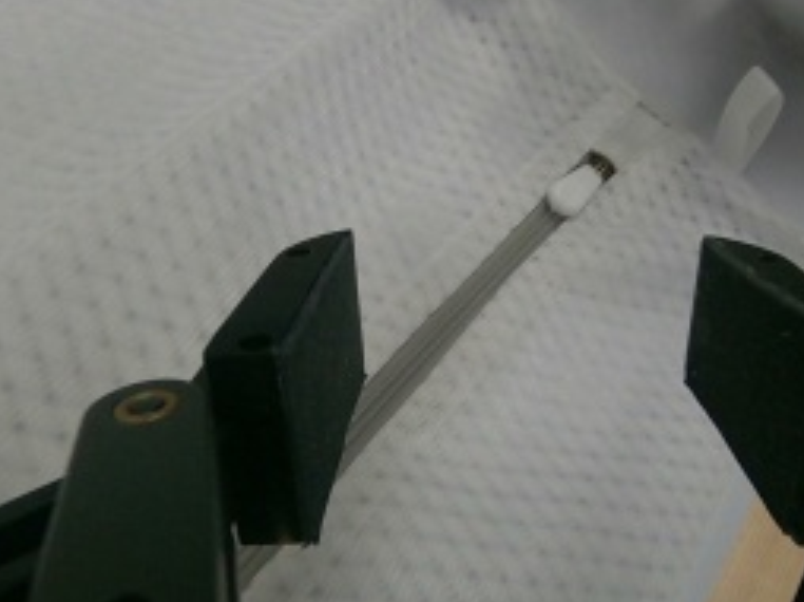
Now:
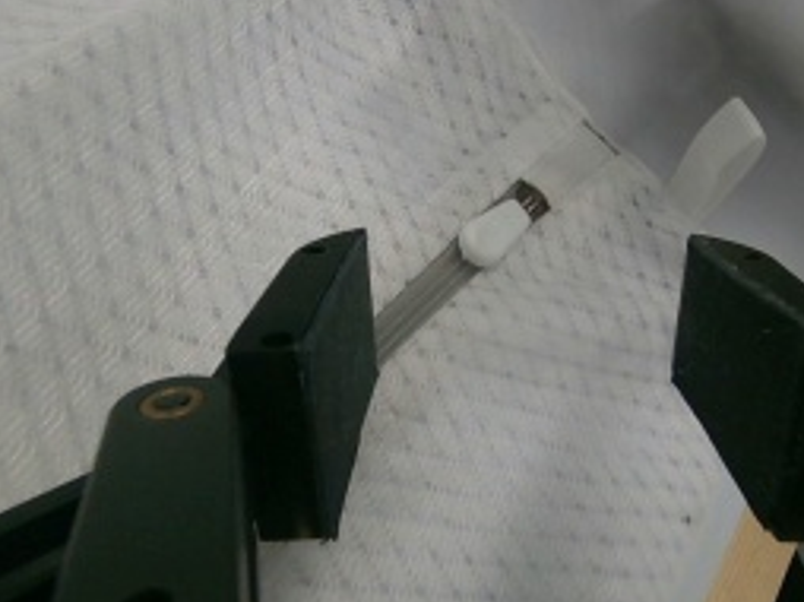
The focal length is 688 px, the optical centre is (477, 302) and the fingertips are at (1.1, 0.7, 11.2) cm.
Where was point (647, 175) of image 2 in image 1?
[694, 141]
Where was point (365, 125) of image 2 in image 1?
[470, 118]
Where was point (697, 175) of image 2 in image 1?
[734, 134]
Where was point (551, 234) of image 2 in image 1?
[620, 190]
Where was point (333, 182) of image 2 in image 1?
[452, 160]
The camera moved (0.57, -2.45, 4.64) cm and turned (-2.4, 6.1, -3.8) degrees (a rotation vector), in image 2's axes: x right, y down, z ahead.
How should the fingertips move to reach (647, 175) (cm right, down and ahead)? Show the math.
In image 1: (694, 141)
Lens distortion: small
Without the rotation = (694, 141) rotated by (2.4, -6.1, 3.8) degrees = (628, 127)
Parallax in y = 127 − 175 = -48 px
Pixels from centre = 127 − 302 = -175 px
Depth = (focal length × move down − pixels from centre × move ahead) / parallax = (688 × (-2.45) − (-175) × 4.64) / (-48) = (-1685.6 − (-812)) / (-48) = -873.6 / (-48) = 18.2 cm
Right of the camera = (x − centre x) × depth / focal length = (647 − 477) × 18.2 / 688 = 4.5 cm
Down from the camera = (y − centre y) × depth / focal length = (175 − 302) × 18.2 / 688 = -3.4 cm
From the fingertips = (right, down, depth) − fingertips = (4.5, -3.4, 18.2) − (1.1, 0.7, 11.2) = (3.4, -4.1, 7.0) cm
Between the fingers? no
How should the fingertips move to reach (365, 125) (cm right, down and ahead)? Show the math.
In image 1: (470, 118)
Lens distortion: small
Without the rotation = (470, 118) rotated by (2.4, -6.1, 3.8) degrees = (409, 83)
Parallax in x = 409 − 365 = 44 px
Pixels from centre = 409 − 477 = -68 px
Depth = (focal length × move right − pixels from centre × move ahead) / parallax = (688 × 0.57 − (-68) × 4.64) / 44 = (392.16 − (-315.52)) / 44 = 707.68 / 44 = 16.1 cm
Right of the camera = (x − centre x) × depth / focal length = (365 − 477) × 16.1 / 688 = -2.6 cm
Down from the camera = (y − centre y) × depth / focal length = (125 − 302) × 16.1 / 688 = -4.1 cm
From the fingertips = (right, down, depth) − fingertips = (-2.6, -4.1, 16.1) − (1.1, 0.7, 11.2) = (-3.7, -4.8, 4.9) cm
Between the fingers? no
